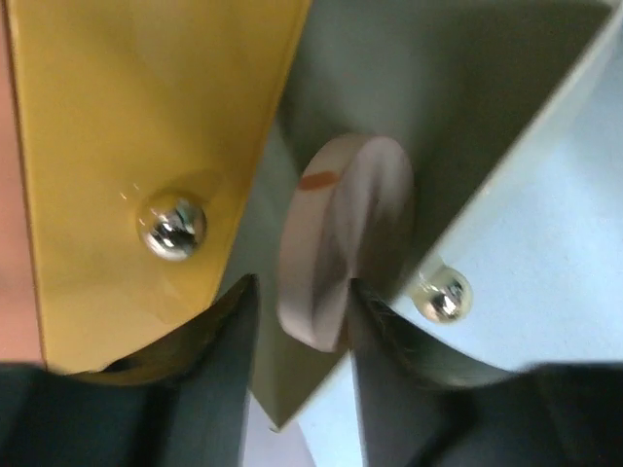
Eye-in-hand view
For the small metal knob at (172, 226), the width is 2.1 cm.
